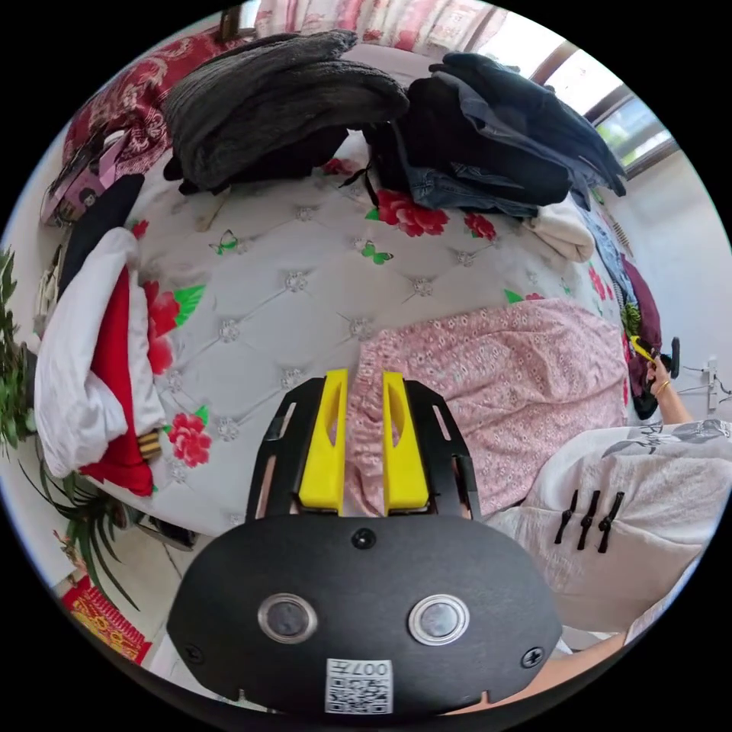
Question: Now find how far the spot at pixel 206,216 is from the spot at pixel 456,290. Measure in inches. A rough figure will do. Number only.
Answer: 22

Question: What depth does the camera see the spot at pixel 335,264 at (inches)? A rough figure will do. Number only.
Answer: 14

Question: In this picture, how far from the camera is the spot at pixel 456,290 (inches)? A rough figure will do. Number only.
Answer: 15

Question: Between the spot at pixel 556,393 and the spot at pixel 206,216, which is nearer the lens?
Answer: spot at pixel 206,216

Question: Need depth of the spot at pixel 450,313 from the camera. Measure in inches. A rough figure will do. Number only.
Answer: 15

